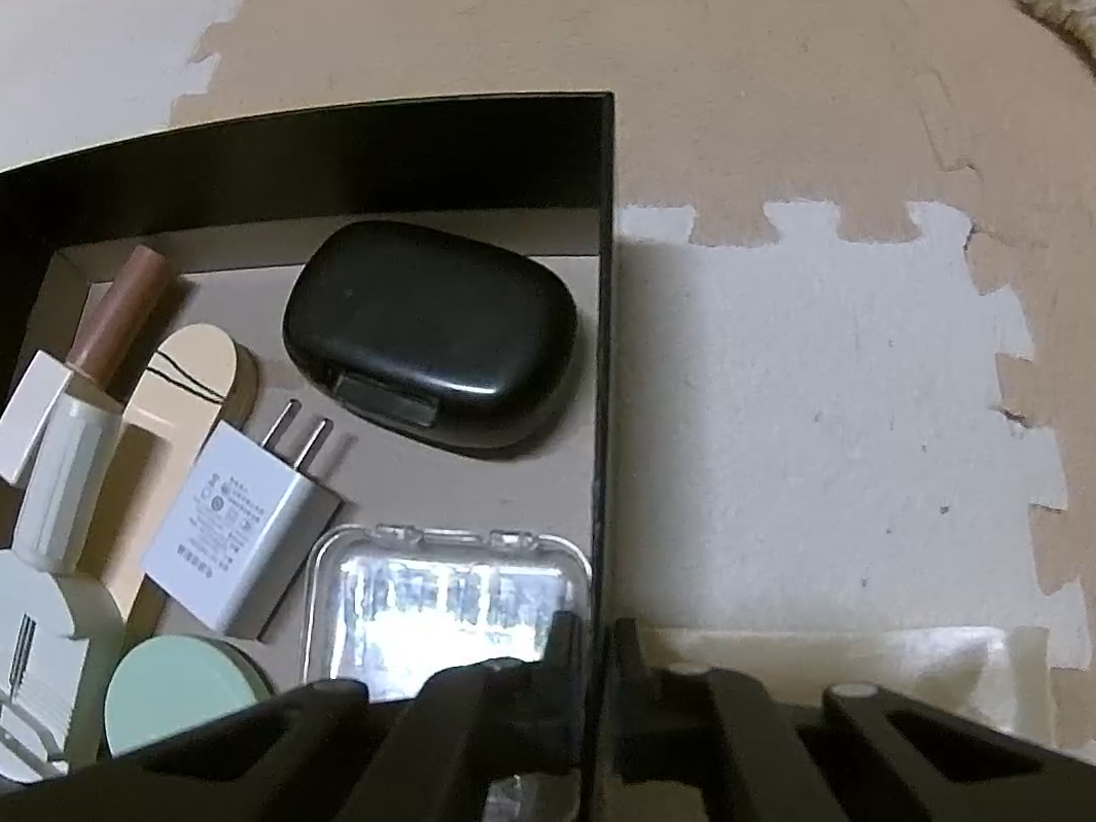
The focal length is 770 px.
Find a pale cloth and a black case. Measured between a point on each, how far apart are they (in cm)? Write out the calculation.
Pale cloth: at (892, 655), depth ≈ 18.0 cm
Black case: at (429, 336), depth ≈ 18.3 cm
Gap across the image ≈ 14.1 cm
Depth gap = 18.3 - 18.0 = 0.3 cm
Distance = sqrt(gap across the image^2 + depth gap^2) = sqrt(14.1^2 + 0.3^2) = 14.1 cm
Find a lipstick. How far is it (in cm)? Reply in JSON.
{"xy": [115, 326], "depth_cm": 20.3}
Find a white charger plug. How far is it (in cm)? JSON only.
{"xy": [244, 522], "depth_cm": 17.6}
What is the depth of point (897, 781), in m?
0.065
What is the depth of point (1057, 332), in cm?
21.3
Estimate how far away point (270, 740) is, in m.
0.075
